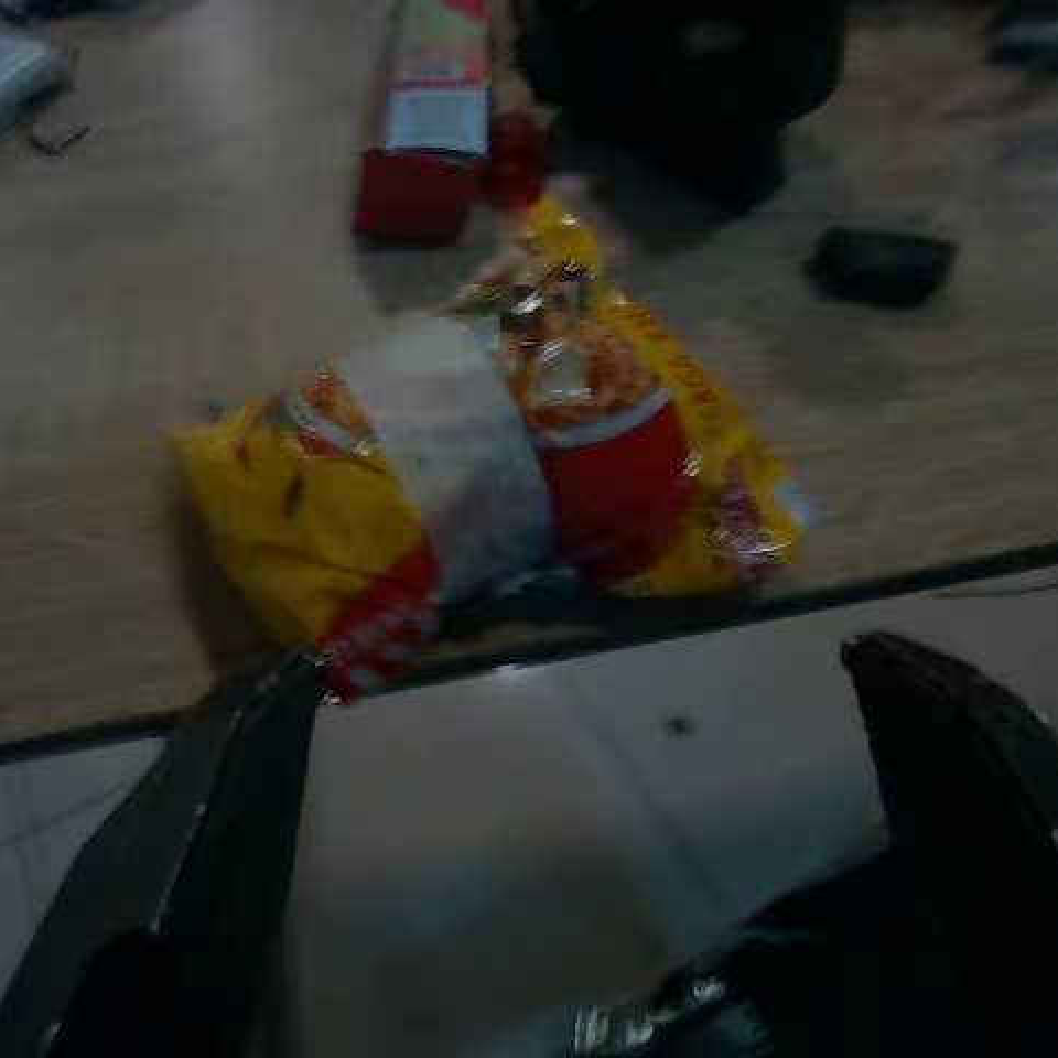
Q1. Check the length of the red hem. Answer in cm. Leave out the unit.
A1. no red hem visible

Q2. Depth reading at the small black block (cm)? Leave out the unit.
A2. 28.9

